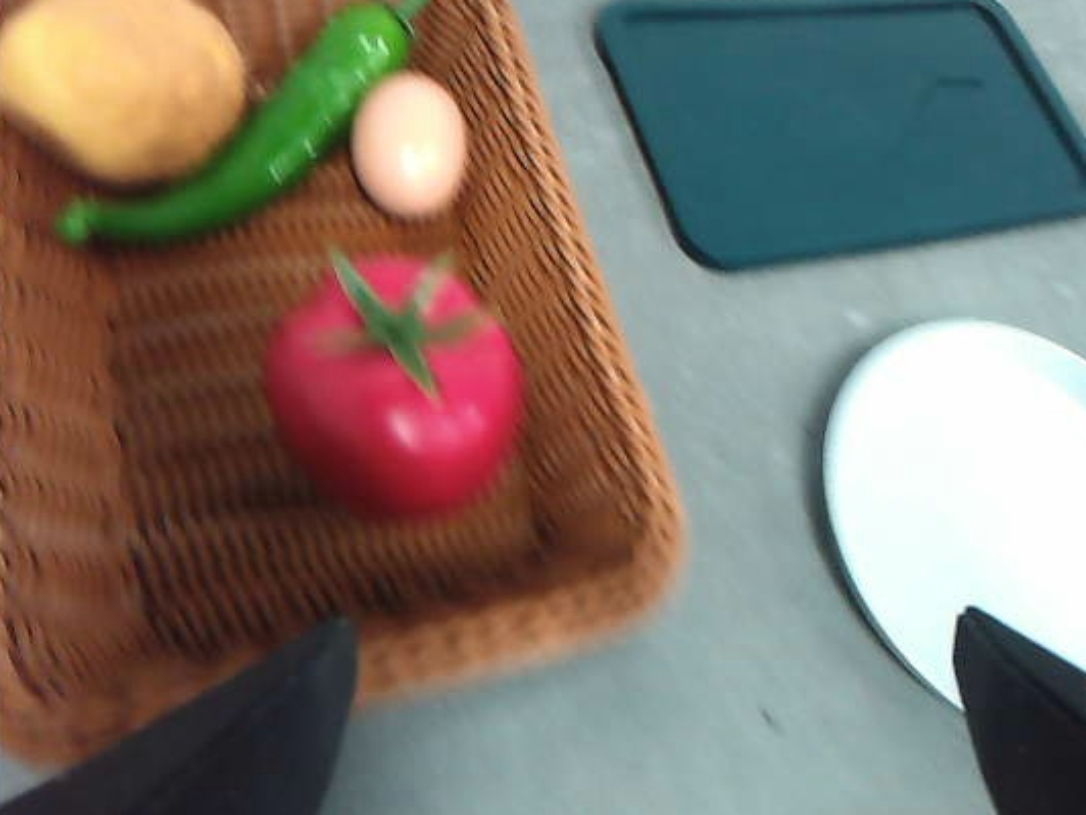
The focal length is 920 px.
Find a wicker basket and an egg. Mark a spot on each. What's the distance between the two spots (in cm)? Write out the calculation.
Wicker basket: pixel (605, 417), depth ≈ 31.6 cm
Egg: pixel (409, 148), depth ≈ 35.4 cm
Gap across the image ≈ 12.8 cm
Depth gap = 35.4 − 31.6 = 3.8 cm
Distance = √(gap across the image² + depth gap²) = √(12.8² + 3.8²) = 13.4 cm
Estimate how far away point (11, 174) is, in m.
0.299
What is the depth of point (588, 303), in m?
0.325
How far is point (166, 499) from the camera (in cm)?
31.1
